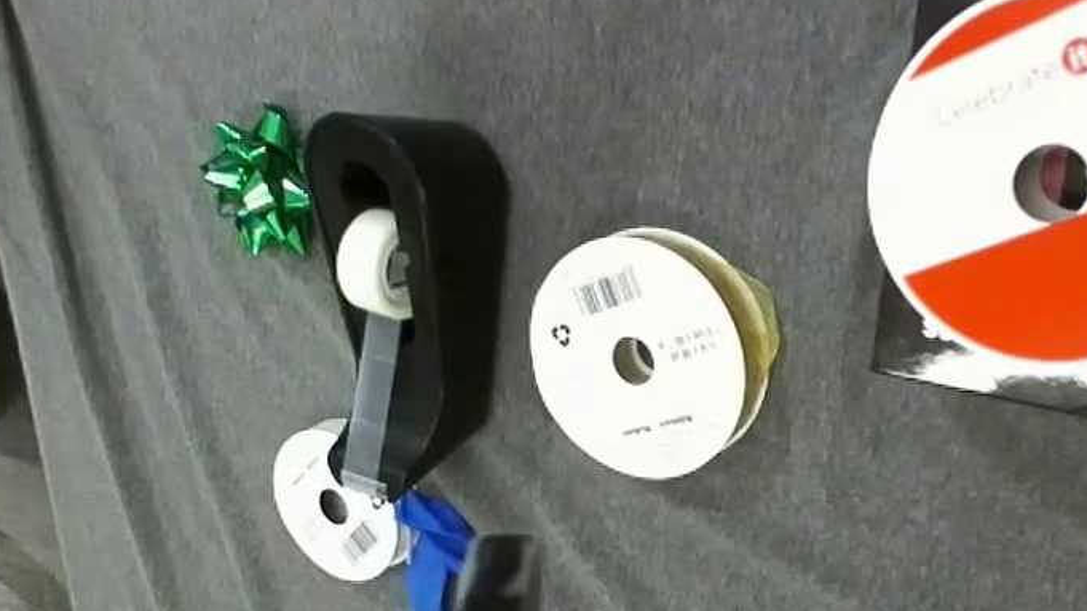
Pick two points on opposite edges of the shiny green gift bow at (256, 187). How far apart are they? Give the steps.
Actual size: about 5.8 cm
Edge pixels: (247, 128), (267, 252)
Size in the image = sqrt((267 - 247)^2 + (252 - 128)^2) = 126 px
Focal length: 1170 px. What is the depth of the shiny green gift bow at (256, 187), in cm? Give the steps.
Depth = focal length * actual size / size in the image = 1170 * 5.8 / 126 = 53.9 cm
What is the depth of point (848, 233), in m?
0.44
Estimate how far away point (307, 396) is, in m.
0.62
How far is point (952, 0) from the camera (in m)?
0.34
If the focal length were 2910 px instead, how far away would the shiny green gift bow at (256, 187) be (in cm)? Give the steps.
Depth = focal length * actual size / size in the image = 2910 * 5.8 / 126 = 134.0 cm
